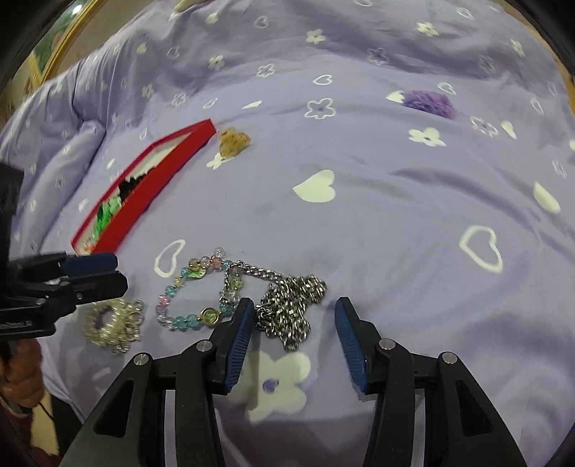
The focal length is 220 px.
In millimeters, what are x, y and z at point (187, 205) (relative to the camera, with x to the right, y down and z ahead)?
(-113, -45, 216)

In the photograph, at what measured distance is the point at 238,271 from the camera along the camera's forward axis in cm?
14.7

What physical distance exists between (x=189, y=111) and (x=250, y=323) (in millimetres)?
516

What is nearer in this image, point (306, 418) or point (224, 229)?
point (306, 418)

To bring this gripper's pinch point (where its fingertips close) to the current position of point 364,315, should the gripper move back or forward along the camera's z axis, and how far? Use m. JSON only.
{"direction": "back", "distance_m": 0.021}

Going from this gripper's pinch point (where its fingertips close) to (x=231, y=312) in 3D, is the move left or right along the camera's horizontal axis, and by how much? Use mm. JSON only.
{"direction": "left", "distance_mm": 38}

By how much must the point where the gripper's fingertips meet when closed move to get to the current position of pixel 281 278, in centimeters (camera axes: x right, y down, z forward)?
(-0.8, -1.7, 0.8)

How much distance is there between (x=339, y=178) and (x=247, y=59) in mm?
457

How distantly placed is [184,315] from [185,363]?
7.5 cm

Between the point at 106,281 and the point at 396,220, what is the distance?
0.204 m

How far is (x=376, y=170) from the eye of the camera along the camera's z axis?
6.86 inches

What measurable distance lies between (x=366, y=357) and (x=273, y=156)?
21.1 cm

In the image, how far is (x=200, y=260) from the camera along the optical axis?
161mm

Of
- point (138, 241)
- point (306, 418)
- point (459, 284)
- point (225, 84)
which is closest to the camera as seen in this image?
point (306, 418)

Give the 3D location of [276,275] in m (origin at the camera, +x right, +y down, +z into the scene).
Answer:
(-0.010, 0.018, 0.140)

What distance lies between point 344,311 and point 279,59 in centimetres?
52.4

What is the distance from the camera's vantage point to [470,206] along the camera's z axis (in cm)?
13.0

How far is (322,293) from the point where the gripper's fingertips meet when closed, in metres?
0.020

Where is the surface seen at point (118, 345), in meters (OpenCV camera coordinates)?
(-0.135, 0.076, 0.120)

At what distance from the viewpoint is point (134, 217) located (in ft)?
0.741

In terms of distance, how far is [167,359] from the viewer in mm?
70

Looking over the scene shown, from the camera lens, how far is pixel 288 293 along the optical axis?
5.07 inches

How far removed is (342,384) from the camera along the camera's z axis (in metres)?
0.086

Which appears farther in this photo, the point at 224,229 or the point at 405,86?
the point at 405,86

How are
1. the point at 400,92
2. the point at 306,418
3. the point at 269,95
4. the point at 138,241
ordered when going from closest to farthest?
the point at 306,418 < the point at 138,241 < the point at 400,92 < the point at 269,95

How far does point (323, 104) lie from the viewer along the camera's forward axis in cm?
25.6

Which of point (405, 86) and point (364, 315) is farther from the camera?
point (405, 86)
